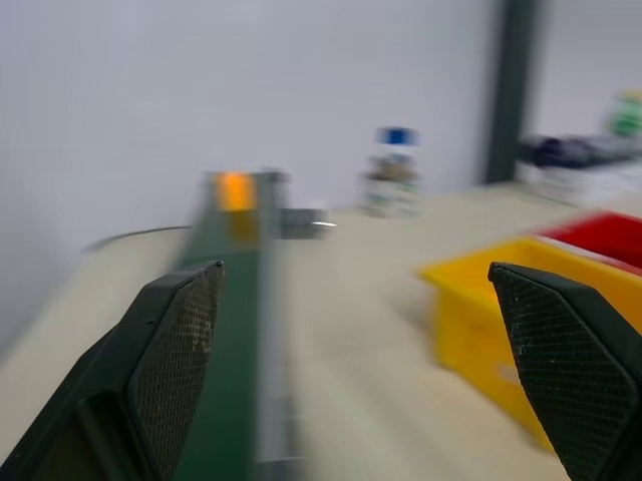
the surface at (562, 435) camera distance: 74 millimeters
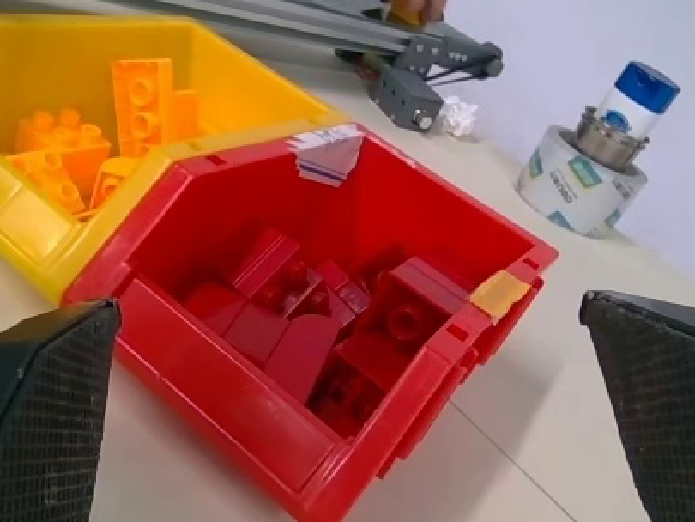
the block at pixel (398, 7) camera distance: 658 millimeters
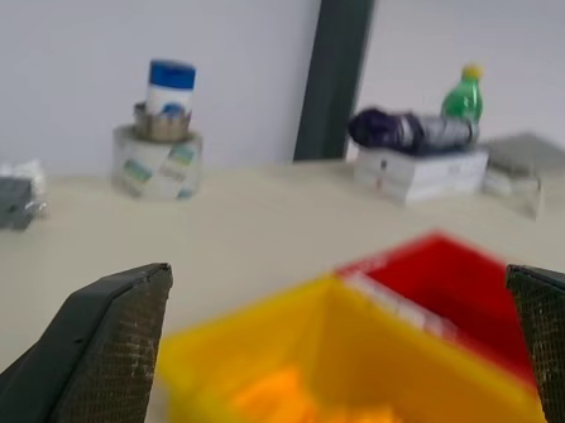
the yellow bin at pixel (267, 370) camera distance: 246 millimeters
